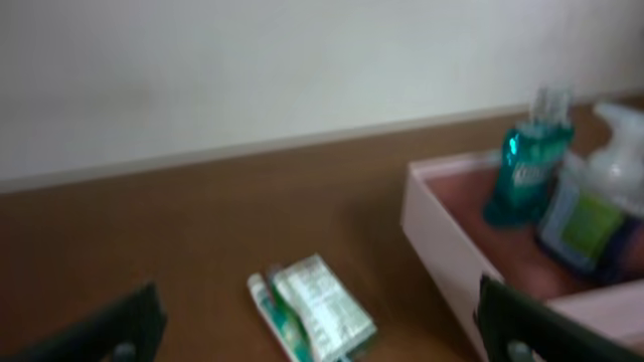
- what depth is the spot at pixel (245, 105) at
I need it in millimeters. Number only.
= 582
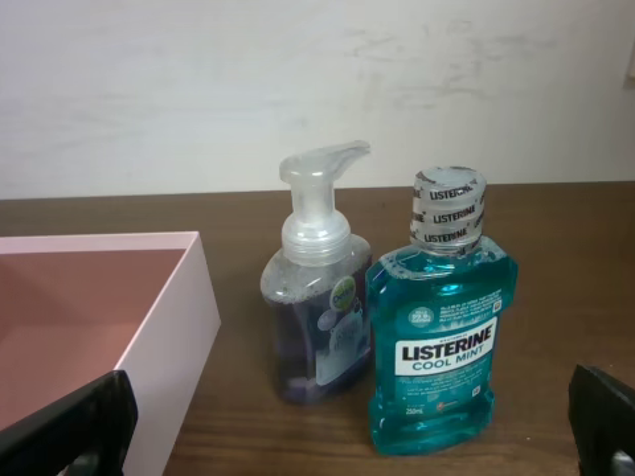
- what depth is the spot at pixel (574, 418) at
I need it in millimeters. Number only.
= 89
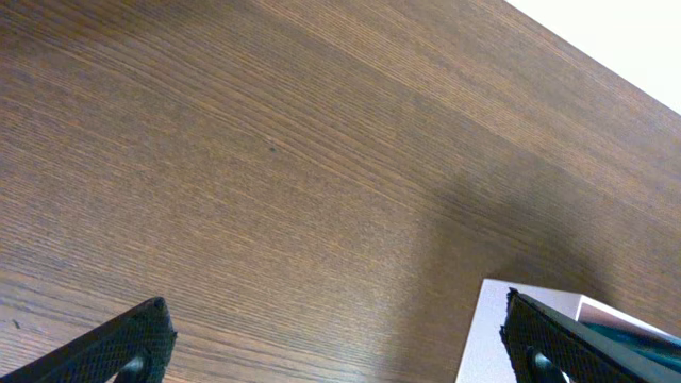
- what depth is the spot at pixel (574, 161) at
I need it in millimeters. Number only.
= 372
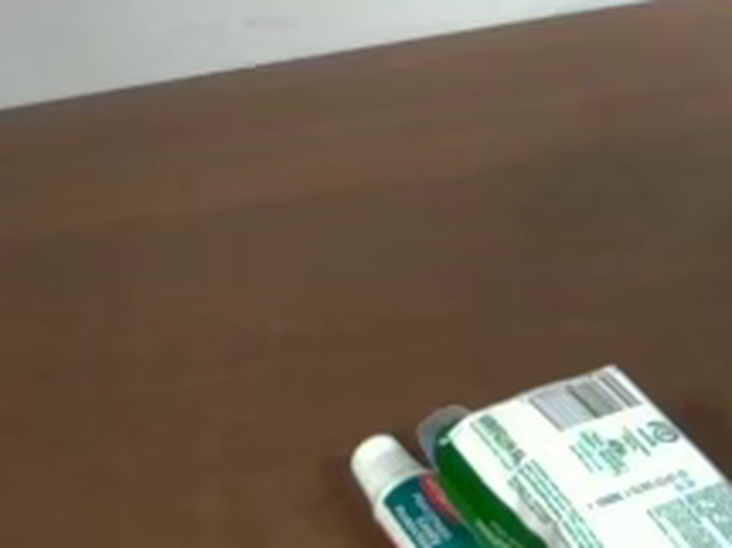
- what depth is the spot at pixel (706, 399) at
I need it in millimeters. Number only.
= 354
